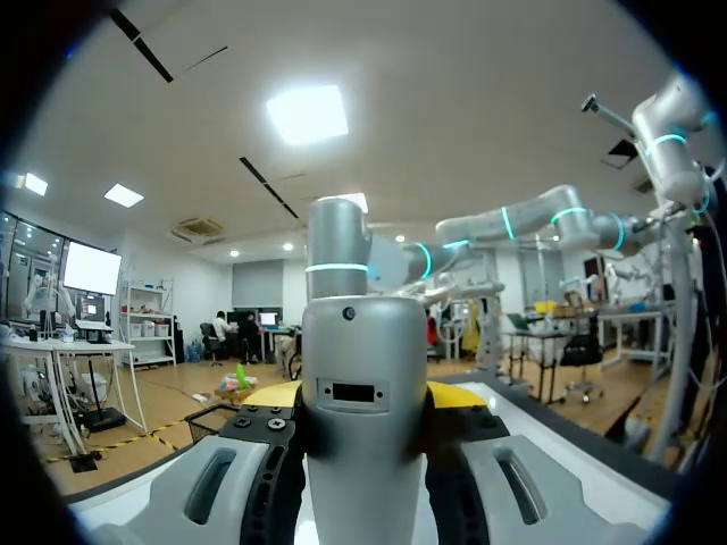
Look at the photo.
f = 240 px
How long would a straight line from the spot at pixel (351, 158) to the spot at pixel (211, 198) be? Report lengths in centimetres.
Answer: about 203.4 cm
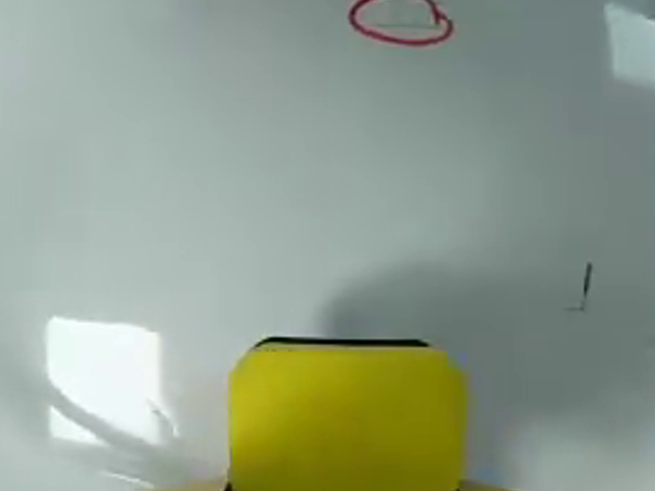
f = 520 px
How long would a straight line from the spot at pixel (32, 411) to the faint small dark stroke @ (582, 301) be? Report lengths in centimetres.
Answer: about 19.5 cm
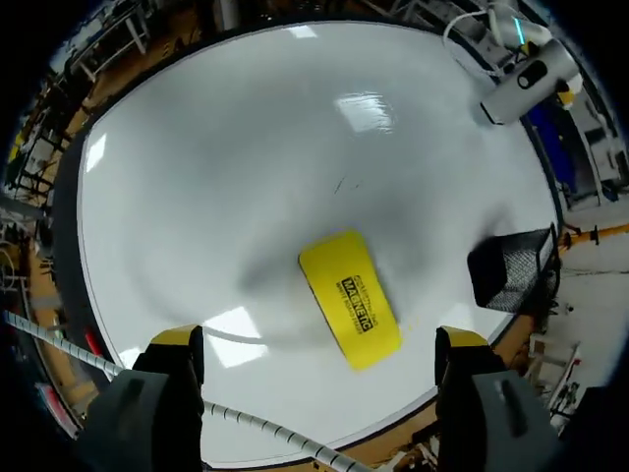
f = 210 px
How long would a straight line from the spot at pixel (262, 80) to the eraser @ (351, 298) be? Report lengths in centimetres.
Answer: about 25.1 cm
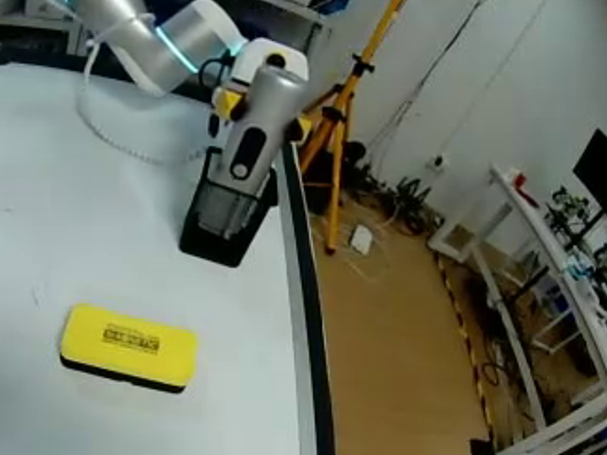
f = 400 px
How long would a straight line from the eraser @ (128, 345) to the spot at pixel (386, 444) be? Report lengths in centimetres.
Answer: about 132.2 cm
